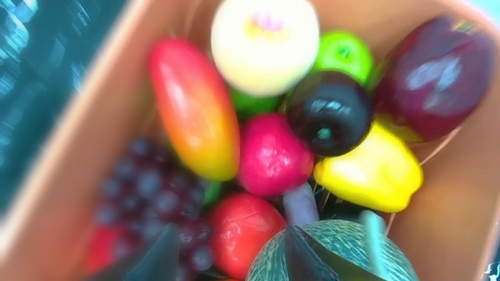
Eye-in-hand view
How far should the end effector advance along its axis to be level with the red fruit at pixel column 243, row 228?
about 7.1 cm
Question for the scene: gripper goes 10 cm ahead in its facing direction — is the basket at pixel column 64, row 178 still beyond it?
no
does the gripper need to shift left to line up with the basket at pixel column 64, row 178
yes
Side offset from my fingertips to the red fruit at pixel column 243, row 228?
right by 0.9 cm
